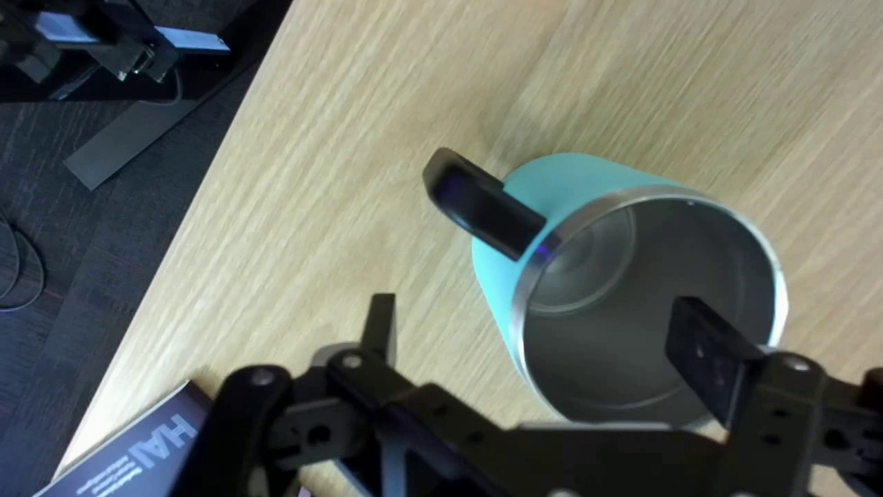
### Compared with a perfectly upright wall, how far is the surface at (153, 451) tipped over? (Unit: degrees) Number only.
89

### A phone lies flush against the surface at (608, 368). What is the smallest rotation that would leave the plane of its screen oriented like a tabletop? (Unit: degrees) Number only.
89

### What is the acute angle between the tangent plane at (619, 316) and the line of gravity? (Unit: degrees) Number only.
3

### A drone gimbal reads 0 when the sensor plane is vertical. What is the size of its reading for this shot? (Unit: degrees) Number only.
71

